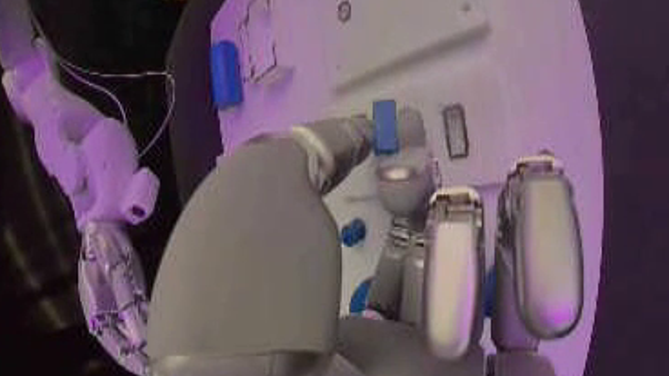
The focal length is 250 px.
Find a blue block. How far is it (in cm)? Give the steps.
Position in the image: (224, 55)
Opposite edges: (221, 43), (228, 108)
Apparent span = √((228 − 221)² + (108 − 43)²) = 65 px
True span ≈ 6.2 cm
Distance from the camera = focal length × true span / apparent span = 250 × 6.2 / 65 = 23.8 cm
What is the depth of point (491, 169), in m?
0.118
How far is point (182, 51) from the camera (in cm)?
43.0
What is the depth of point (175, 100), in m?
0.495
